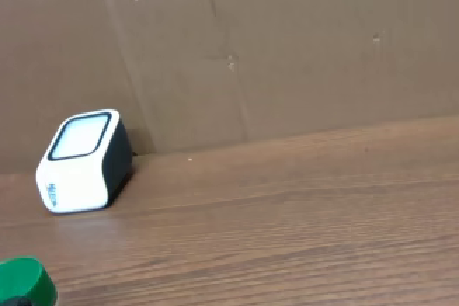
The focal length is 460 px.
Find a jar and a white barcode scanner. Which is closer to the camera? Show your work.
Jar: pixel (13, 278), depth ≈ 31.0 cm
White barcode scanner: pixel (84, 169), depth ≈ 54.3 cm
Compare the depths: 31.0 < 54.3
Closer to the camera: jar
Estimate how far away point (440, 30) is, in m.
0.556
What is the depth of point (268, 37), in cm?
59.1
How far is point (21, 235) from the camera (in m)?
0.544
